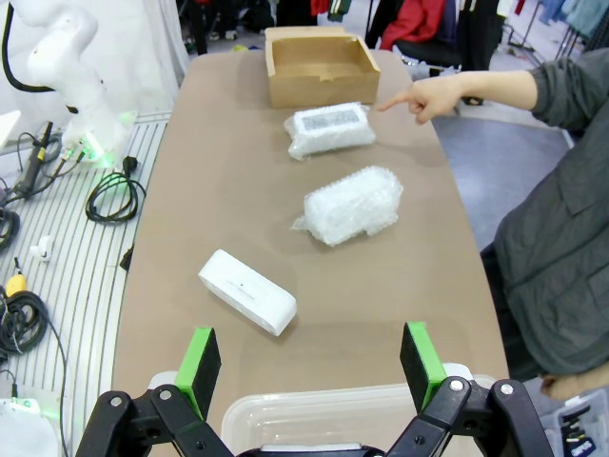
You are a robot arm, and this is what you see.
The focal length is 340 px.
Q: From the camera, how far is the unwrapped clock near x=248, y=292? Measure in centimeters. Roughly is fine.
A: Estimated at 44cm.
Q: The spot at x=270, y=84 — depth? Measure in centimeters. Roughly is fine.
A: The camera is 69cm from the spot at x=270, y=84.
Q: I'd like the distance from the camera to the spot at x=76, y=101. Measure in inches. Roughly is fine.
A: Its depth is about 27in.
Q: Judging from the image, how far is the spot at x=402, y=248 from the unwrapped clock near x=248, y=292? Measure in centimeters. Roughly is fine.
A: I get 27cm.
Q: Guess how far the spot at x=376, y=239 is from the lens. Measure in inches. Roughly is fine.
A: The camera is 22in from the spot at x=376, y=239.
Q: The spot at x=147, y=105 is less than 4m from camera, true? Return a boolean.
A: True
